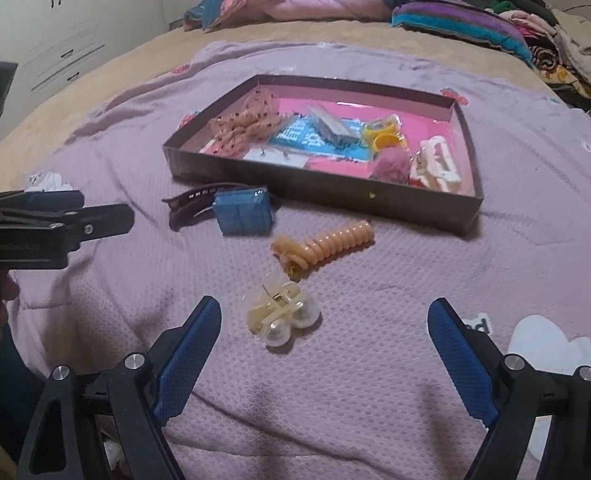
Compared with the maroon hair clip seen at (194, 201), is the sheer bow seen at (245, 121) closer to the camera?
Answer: no
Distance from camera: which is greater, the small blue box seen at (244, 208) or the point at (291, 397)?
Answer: the small blue box seen at (244, 208)
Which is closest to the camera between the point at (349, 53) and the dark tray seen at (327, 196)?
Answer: the dark tray seen at (327, 196)
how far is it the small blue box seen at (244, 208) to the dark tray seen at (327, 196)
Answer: approximately 6.9 cm
